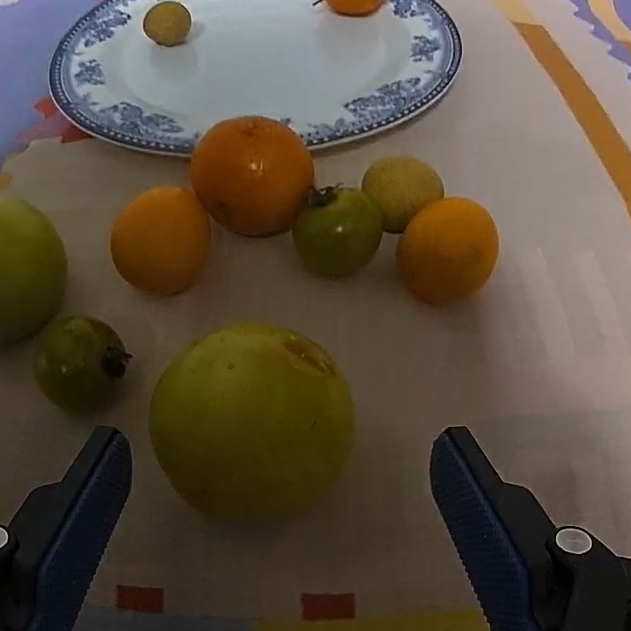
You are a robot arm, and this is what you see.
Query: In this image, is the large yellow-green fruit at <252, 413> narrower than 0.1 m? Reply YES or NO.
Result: YES.
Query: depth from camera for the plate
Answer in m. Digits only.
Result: 0.26
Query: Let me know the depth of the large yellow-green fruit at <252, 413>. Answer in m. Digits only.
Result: 0.10
